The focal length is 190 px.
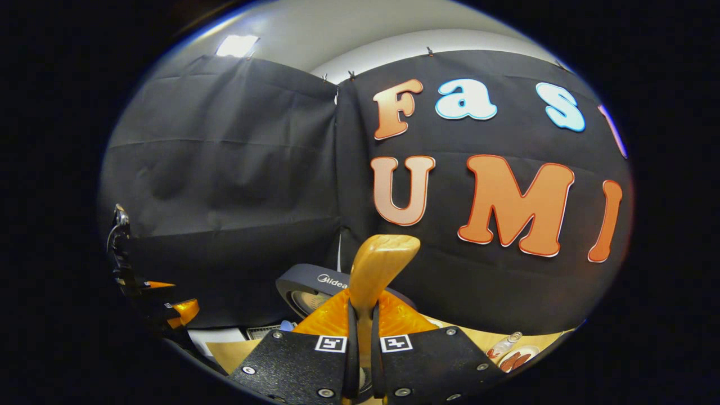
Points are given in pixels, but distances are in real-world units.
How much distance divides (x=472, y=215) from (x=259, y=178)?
905 millimetres

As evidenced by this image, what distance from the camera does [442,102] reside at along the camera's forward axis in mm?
512

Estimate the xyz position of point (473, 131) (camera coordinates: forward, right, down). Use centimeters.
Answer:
(45.4, 36.3, -27.3)

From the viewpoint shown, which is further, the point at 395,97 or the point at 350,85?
the point at 350,85

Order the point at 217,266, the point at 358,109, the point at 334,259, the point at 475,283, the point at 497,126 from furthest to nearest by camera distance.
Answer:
the point at 334,259, the point at 358,109, the point at 217,266, the point at 475,283, the point at 497,126

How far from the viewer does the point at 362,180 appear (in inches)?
32.00

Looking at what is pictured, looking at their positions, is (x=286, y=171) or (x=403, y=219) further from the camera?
(x=286, y=171)

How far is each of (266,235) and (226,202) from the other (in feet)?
0.903

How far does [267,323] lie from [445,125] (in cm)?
148.0

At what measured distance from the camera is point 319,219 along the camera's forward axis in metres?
0.976

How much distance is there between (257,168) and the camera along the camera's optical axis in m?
0.749

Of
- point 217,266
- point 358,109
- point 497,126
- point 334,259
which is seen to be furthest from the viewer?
point 334,259

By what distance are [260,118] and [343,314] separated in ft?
3.225

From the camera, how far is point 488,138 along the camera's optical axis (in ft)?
1.384

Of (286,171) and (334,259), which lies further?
(334,259)

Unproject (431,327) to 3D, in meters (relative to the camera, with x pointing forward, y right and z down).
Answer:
(0.074, 0.039, 0.078)

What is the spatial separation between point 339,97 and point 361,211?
0.805 metres

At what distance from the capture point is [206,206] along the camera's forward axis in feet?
1.912

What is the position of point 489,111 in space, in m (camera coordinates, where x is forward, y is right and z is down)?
(0.396, 0.418, -0.350)

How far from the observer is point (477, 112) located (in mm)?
428

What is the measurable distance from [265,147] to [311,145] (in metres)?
0.268

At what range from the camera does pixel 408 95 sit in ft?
1.987

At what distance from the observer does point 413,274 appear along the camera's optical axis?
0.665 meters
